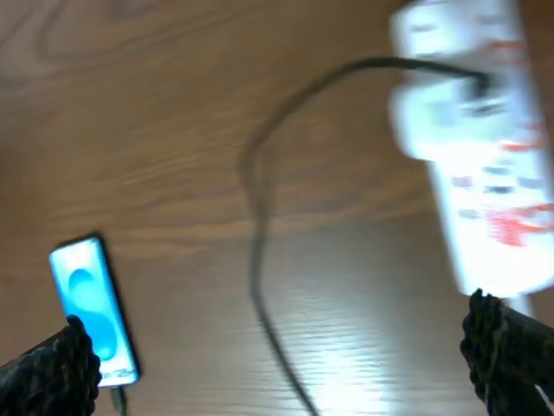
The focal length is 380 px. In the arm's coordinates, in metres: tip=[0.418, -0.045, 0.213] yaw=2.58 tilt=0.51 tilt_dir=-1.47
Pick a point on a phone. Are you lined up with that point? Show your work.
Phone: at (92, 311)
Going straight down, the gripper lands at: (355, 240)
Error right in the picture ≈ -0.268 m
Error up in the picture ≈ -0.088 m
Picture right, in the arm's axes = (cos(yaw), sin(yaw)) = (cos(2.58), sin(2.58)) = (-0.846, 0.533)
Picture up, in the arm's axes = (-sin(yaw), cos(yaw)) = (-0.533, -0.846)
Move = error right × picture right + error up × picture up = -0.268 × (-0.846, 0.533) + (-0.088) × (-0.533, -0.846) = (0.274, -0.068) m
New position = tip + move = (0.418, -0.045) + (0.274, -0.068) = (0.692, -0.113) m
Distance to move = √(0.274² + (-0.068)²) = 0.282 m
Lined up (within 0.02 m)? 0.282 ≥ 0.02, so no
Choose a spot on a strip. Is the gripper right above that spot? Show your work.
Strip: at (488, 173)
Going straight down, the gripper lands at: (355, 240)
Error right in the picture ≈ 0.089 m
Error up in the picture ≈ 0.052 m
Picture right, in the arm's axes = (cos(yaw), sin(yaw)) = (cos(2.58), sin(2.58)) = (-0.846, 0.533)
Picture up, in the arm's axes = (-sin(yaw), cos(yaw)) = (-0.533, -0.846)
Move = error right × picture right + error up × picture up = 0.089 × (-0.846, 0.533) + 0.052 × (-0.533, -0.846) = (-0.103, 0.003) m
New position = tip + move = (0.418, -0.045) + (-0.103, 0.003) = (0.315, -0.042) m
Distance to move = √((-0.103)² + 0.003²) = 0.103 m
Lined up (within 0.02 m)? 0.103 ≥ 0.02, so no
